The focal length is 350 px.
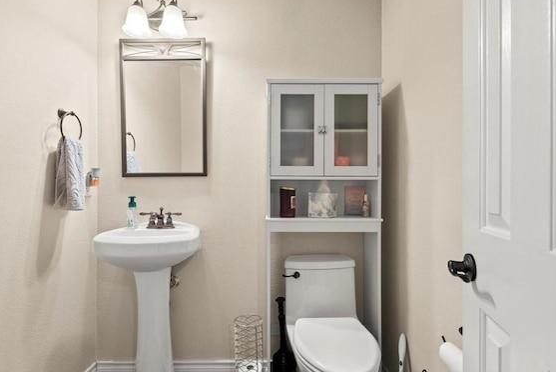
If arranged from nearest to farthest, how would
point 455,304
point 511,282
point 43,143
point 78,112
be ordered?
1. point 511,282
2. point 455,304
3. point 43,143
4. point 78,112

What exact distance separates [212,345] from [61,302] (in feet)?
2.93

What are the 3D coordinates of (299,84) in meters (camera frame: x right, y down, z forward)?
(0.12, -0.56, 1.91)

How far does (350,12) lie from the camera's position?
85.9 inches

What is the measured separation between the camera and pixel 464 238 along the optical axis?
87 centimetres

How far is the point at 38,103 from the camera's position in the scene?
163 centimetres

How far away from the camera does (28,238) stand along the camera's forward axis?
1.56 metres

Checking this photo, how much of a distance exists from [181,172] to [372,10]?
1562 mm

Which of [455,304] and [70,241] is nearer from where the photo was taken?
[455,304]

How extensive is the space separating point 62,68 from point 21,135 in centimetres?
49

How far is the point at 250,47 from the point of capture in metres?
2.17

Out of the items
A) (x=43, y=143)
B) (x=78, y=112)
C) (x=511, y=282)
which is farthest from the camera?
(x=78, y=112)

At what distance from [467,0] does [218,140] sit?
1573 millimetres

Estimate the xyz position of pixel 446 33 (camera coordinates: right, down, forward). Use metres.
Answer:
(0.68, -0.61, 1.41)

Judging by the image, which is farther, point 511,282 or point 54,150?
point 54,150

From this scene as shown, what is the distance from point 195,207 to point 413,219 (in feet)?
4.15

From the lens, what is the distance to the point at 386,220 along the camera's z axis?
209cm

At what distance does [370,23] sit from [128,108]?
1601 millimetres

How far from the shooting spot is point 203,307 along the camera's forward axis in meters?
2.16

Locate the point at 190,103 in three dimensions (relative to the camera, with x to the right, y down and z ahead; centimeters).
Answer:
(-55, -51, 214)

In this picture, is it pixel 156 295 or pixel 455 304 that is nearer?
pixel 455 304

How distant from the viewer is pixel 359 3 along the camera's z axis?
2182 mm

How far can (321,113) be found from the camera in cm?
192
